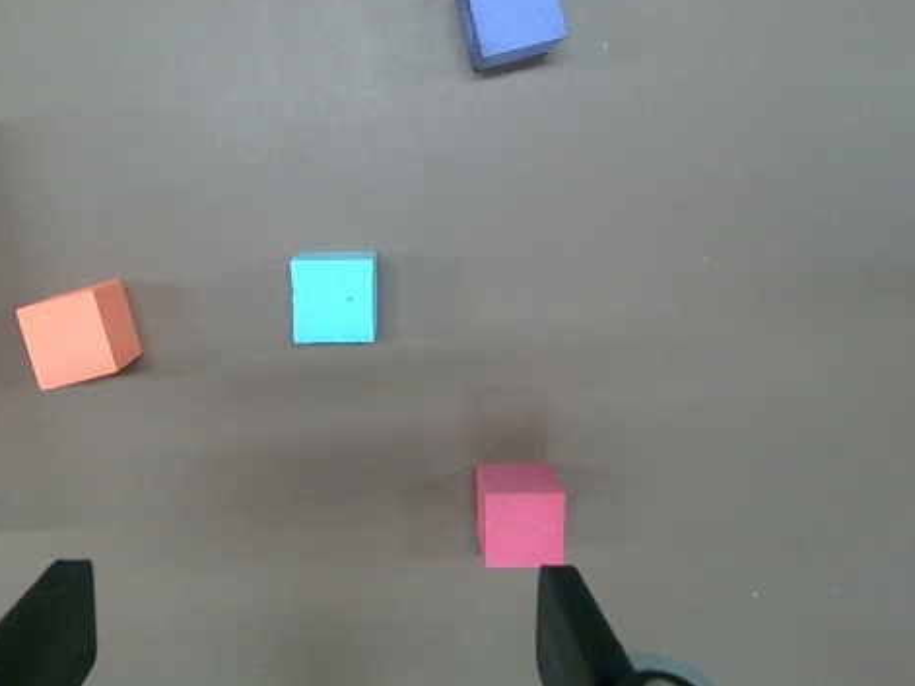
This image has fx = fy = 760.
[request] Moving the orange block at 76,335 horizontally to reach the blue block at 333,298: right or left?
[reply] right
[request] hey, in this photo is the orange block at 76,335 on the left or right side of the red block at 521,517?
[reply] left
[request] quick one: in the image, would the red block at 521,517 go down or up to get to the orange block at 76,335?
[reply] up
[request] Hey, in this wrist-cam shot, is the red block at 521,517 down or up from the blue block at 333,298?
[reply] down
